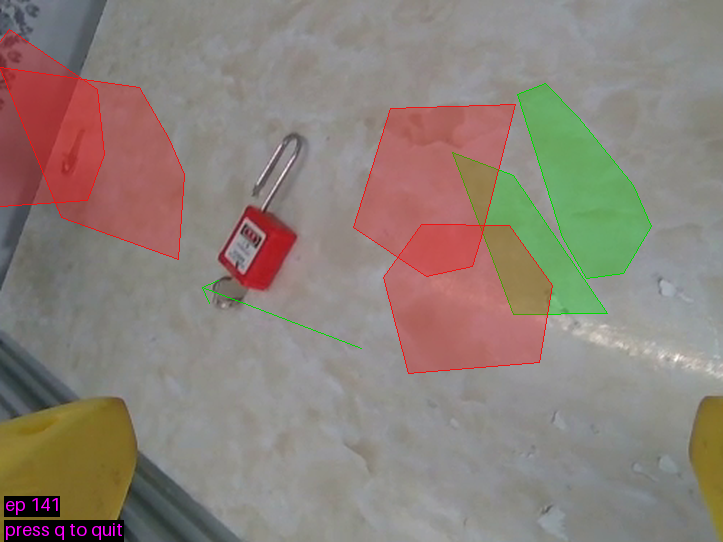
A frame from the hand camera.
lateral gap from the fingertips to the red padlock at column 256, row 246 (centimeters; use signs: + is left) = 10.0
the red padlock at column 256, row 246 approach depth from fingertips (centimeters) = 25.9
